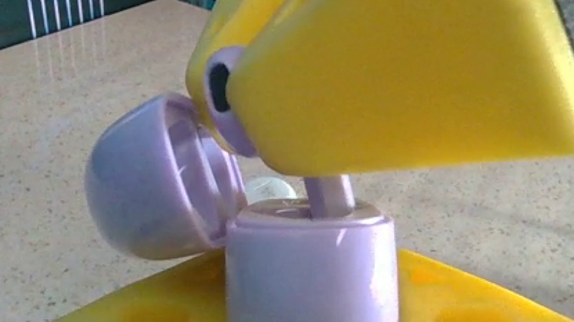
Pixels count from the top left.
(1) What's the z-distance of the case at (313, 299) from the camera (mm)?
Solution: Roughly 55 millimetres.
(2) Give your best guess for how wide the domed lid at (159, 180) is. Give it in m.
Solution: About 0.017 metres across.
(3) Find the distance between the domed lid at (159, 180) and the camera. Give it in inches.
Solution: Close to 2.3 inches.
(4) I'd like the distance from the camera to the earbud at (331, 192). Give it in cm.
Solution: 6.5 centimetres.
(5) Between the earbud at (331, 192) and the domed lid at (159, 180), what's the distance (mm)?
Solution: Straight line: 20 millimetres.
